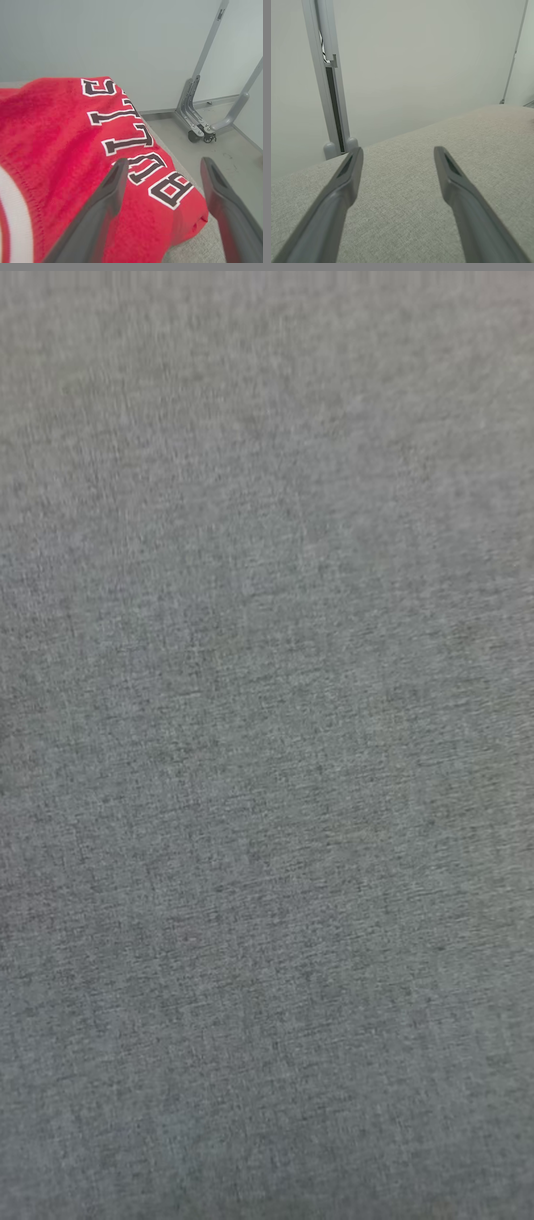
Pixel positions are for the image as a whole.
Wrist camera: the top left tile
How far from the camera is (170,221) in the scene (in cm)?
12.4

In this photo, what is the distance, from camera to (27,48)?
544 millimetres

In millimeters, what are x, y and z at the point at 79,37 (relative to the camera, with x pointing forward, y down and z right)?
(570, -270, -148)

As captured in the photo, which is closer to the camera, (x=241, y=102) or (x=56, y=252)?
(x=56, y=252)

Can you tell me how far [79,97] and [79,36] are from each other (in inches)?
18.95

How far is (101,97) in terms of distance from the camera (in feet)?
0.584

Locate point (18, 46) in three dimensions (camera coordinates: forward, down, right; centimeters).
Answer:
(53.5, -22.2, -29.1)

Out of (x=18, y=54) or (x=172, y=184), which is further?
(x=18, y=54)

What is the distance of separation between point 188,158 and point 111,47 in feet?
1.635

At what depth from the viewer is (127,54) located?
655mm

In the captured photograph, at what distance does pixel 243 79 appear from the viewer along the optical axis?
3.406 ft

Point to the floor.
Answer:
[256,190]

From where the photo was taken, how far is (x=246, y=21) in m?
0.764

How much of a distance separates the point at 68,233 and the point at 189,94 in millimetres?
860

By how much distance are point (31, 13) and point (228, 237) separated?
61.4 centimetres

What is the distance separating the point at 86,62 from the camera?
62.5 centimetres

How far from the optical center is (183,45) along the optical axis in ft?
2.330

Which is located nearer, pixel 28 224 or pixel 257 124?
pixel 28 224
